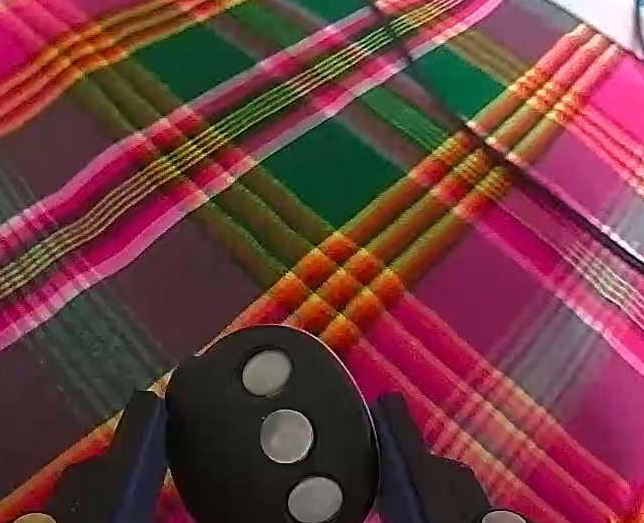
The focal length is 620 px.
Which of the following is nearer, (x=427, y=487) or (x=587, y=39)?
(x=427, y=487)

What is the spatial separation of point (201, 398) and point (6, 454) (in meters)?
0.069

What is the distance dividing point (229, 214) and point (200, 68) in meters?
0.072

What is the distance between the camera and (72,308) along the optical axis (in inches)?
6.61

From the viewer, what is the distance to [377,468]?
0.108 meters

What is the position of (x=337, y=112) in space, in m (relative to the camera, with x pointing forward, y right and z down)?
(0.226, 0.006, -0.055)

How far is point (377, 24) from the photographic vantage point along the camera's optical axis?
0.262 meters

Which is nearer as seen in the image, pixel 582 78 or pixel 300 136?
pixel 300 136

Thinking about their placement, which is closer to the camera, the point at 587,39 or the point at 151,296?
the point at 151,296

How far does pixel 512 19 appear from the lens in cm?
28.4

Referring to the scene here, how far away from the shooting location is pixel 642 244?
0.714ft

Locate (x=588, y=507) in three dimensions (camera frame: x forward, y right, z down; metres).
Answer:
(0.160, 0.080, 0.072)

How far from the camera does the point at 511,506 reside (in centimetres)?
15.8

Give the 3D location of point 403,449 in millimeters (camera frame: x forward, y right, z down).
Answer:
(100, 14, 32)

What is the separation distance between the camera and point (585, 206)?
8.75 inches

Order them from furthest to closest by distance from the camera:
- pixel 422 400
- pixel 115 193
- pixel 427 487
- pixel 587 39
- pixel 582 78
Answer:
pixel 587 39, pixel 582 78, pixel 115 193, pixel 422 400, pixel 427 487

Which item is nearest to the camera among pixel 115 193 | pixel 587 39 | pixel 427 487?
pixel 427 487

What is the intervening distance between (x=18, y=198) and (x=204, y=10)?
12.0 centimetres

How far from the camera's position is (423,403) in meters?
0.171

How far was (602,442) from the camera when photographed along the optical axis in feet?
0.565

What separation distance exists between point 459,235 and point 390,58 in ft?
0.296

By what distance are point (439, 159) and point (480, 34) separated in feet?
0.302
